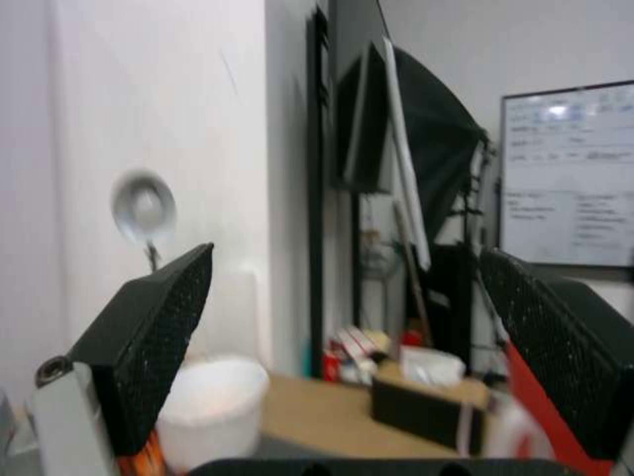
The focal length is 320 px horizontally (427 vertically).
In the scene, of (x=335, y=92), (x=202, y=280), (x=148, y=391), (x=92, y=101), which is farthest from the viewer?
(x=92, y=101)

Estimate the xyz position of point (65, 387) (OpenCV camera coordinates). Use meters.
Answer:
(-0.048, 0.021, 0.060)

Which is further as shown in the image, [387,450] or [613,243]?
[613,243]

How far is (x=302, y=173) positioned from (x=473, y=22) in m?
2.017

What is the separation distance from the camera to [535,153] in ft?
6.894

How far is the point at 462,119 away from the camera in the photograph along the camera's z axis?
4.163 feet

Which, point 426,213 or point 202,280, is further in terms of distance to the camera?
point 426,213

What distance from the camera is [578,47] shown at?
205.6 centimetres

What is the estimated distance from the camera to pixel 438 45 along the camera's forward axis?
7.953 ft

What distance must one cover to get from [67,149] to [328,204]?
978 millimetres

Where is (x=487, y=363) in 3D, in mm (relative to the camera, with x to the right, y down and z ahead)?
(1311, 701, 2460)

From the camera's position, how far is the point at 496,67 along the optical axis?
2263mm

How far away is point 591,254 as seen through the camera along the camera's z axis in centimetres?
204.8

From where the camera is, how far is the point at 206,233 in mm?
964

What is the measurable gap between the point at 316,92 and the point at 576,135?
200.0 cm

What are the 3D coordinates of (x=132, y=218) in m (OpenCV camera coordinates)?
(-0.400, -0.039, 0.683)

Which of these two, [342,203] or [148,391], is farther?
[342,203]

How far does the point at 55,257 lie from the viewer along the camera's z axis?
1.155 m

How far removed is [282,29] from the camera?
0.923 m

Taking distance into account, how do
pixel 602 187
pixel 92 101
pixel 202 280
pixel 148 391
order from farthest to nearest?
pixel 602 187 > pixel 92 101 > pixel 202 280 > pixel 148 391

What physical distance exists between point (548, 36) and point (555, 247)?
1.075 m

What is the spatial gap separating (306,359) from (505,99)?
6.464ft

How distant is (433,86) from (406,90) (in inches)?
4.79
